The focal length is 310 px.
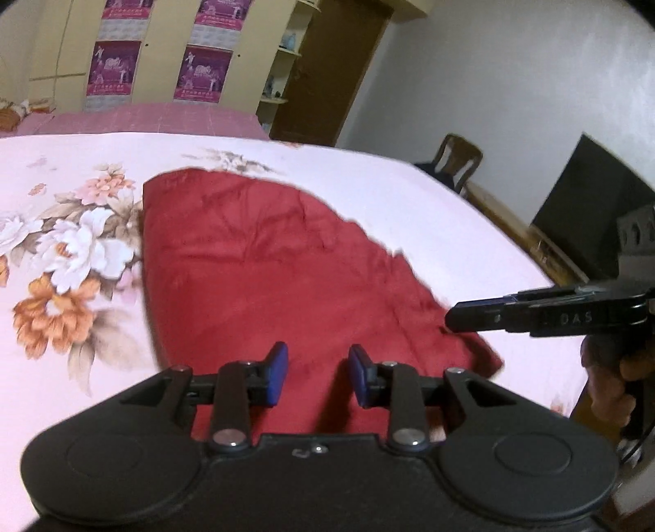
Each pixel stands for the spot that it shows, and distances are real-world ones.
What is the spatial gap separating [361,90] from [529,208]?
8.161 feet

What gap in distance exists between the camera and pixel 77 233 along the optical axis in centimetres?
25.9

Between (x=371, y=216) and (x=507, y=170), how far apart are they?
187.6 cm

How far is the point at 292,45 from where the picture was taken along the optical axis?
2310 millimetres

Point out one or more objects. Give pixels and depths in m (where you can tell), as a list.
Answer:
- dark screen (590, 213)
- floral bedspread (62, 254): 0.229 m
- chair (459, 160): 2.096 m
- red padded jacket (278, 266)

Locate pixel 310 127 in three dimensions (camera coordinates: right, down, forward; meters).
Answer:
(-0.134, -1.731, 3.184)

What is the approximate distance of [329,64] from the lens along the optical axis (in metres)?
2.690

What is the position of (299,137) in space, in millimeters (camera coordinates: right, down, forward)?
(-259, -1609, 3199)

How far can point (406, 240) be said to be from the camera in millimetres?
489

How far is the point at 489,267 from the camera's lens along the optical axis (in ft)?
1.811

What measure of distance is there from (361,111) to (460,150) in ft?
5.130

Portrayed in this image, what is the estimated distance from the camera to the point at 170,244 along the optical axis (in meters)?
0.221

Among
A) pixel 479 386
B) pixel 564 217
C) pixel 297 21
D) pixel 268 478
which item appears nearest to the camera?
pixel 268 478

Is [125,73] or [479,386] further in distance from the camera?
[125,73]

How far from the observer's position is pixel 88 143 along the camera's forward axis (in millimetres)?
399

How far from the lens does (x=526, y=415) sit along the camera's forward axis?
62mm

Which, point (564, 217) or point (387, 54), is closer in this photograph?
point (564, 217)

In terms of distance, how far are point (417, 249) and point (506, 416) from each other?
1.430 feet
